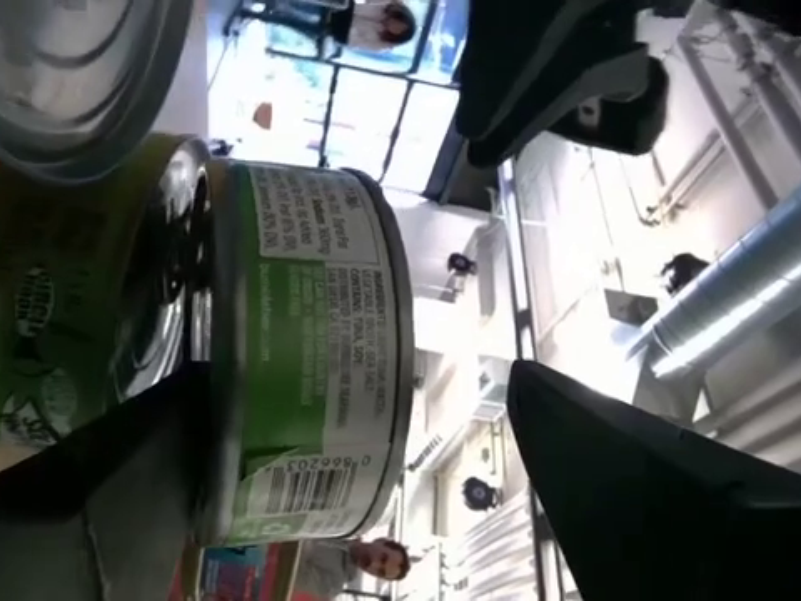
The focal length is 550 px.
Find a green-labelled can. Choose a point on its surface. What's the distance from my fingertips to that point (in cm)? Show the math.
Where the fingertips would meet: pixel (376, 390), depth ~ 10.9 cm
Green-labelled can: pixel (312, 328), depth ~ 9.5 cm
Forward = object depth - fingertip depth = 9.5 - 10.9 = -1.4 cm
Right of the fingertips ~ -1.2 cm
Down from the fingertips ~ -1.3 cm
Distance = sqrt(forward**2 + right**2 + down**2) = sqrt((-1.4)**2 + (-1.2)**2 + (-1.3)**2) = 2.3 cm
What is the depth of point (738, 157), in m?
2.418
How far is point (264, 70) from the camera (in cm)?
385.0
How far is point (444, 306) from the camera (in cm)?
446.2
